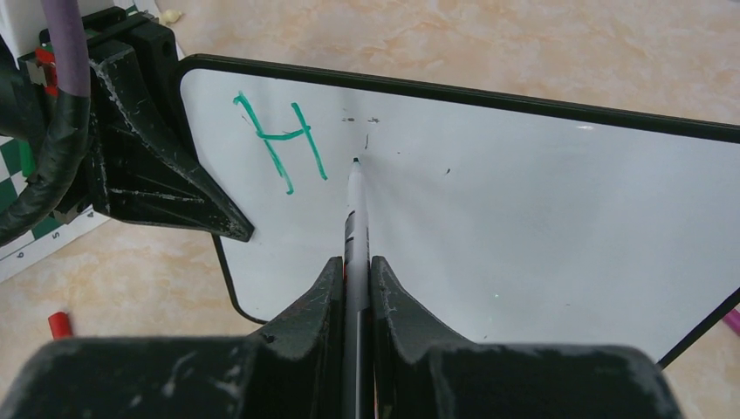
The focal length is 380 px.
distance between pixel 450,166 and pixel 592,37 (centimetres) = 28.0
nearer to lens (pixel 592,37 / pixel 531,257) = pixel 531,257
pixel 337,113 z distance from camera (centimetres) = 18.1
